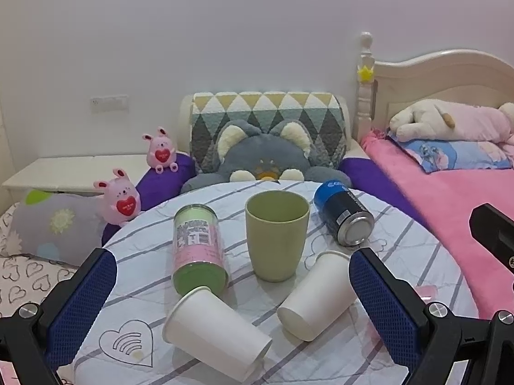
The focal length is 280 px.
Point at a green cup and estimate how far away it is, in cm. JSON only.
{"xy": [281, 247], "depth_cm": 31.5}
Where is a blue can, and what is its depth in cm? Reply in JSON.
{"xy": [350, 222], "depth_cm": 37.7}
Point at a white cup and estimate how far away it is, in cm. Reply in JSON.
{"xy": [200, 325], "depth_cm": 22.2}
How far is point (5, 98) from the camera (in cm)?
140.9
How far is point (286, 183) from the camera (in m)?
0.60
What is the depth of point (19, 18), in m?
1.18
